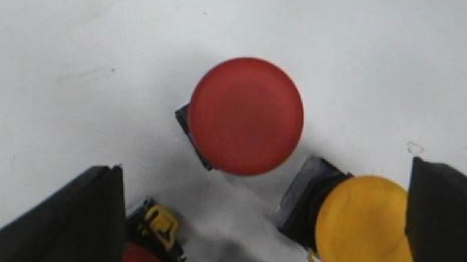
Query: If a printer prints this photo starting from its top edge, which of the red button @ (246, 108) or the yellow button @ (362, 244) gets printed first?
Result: the red button
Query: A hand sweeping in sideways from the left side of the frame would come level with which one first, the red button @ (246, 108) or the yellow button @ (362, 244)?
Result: the red button
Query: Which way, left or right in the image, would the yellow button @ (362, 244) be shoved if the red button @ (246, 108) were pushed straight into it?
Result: right
